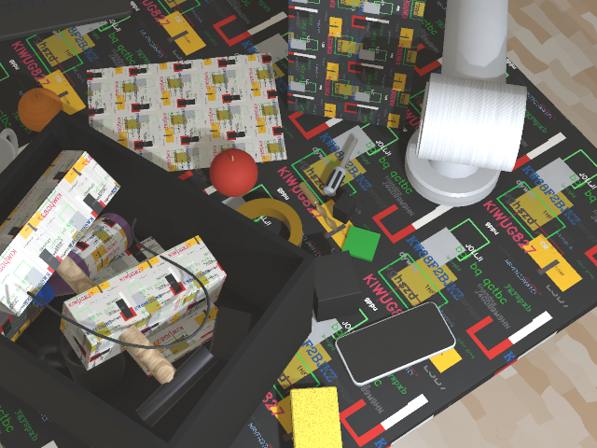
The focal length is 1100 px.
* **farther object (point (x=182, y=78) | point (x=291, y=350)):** point (x=182, y=78)
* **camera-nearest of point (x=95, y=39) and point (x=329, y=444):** point (x=329, y=444)
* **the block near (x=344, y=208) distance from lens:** 1.59m
